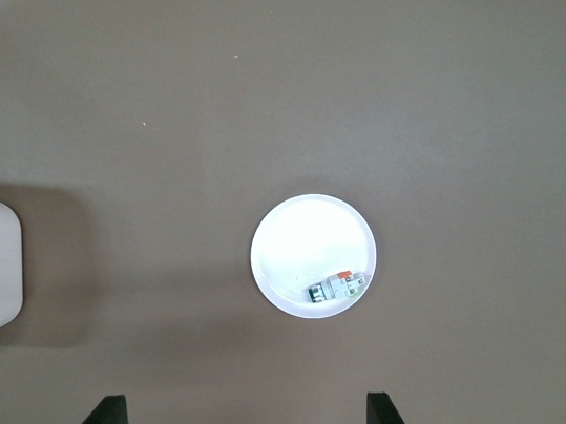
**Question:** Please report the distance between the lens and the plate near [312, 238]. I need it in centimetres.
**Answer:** Approximately 62 cm.

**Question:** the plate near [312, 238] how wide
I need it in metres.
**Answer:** Around 0.19 m across.

